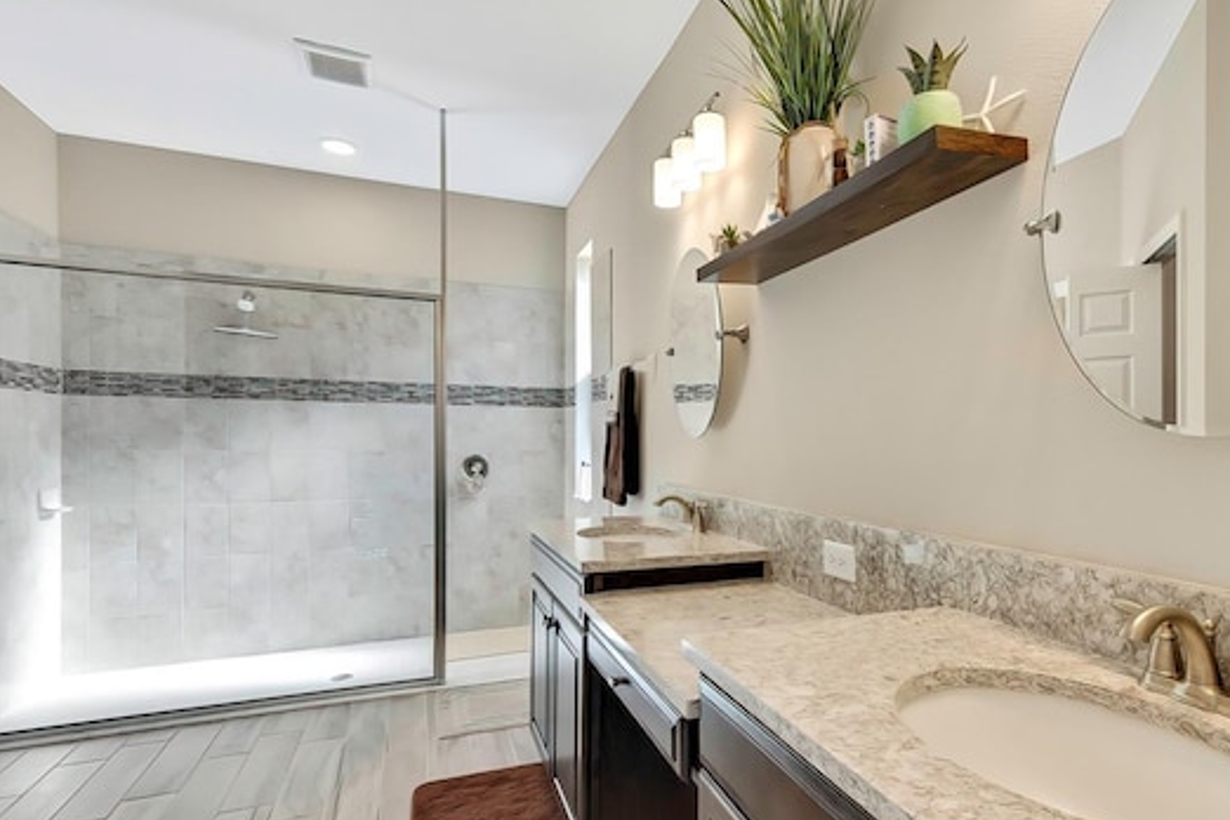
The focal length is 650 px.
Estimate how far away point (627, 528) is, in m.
2.291
